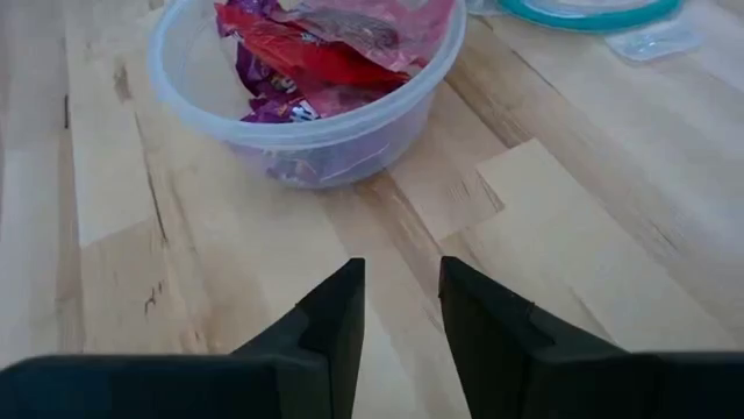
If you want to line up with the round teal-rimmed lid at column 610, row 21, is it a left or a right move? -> right
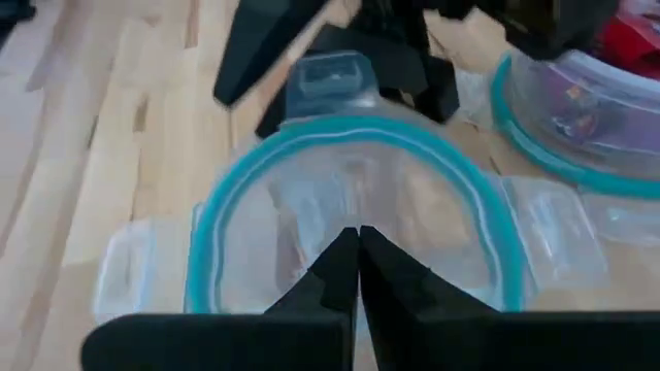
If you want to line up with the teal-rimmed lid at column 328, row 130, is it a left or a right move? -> left
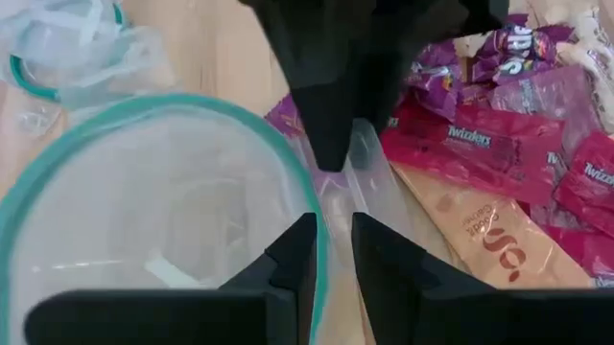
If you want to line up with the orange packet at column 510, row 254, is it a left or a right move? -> right
